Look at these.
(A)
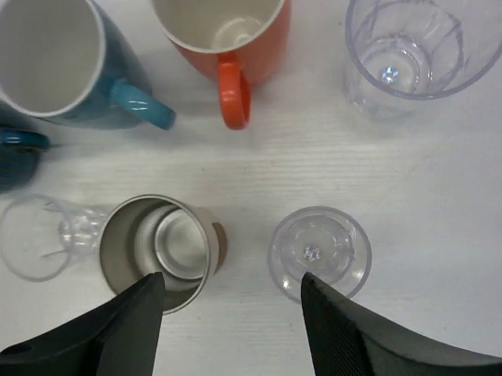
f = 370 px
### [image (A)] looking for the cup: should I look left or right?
Left.

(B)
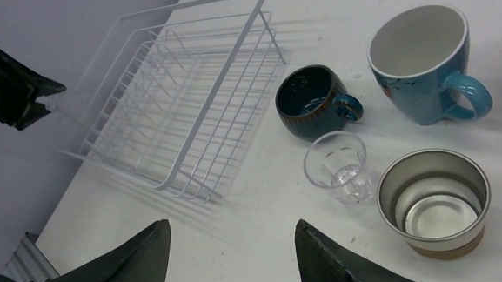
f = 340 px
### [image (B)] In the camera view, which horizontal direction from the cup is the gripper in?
Left.

